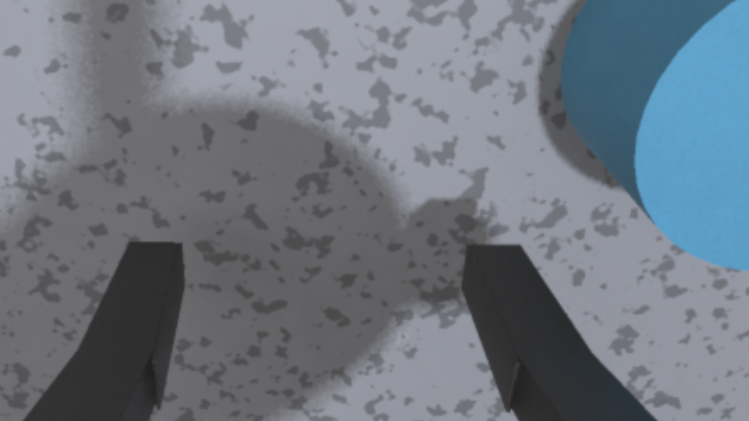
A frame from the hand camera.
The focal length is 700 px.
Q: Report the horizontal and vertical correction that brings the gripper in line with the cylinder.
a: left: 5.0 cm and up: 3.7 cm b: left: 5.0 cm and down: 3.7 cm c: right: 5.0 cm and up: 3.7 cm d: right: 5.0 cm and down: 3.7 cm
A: c
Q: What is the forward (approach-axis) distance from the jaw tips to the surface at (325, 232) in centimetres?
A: 1.8 cm
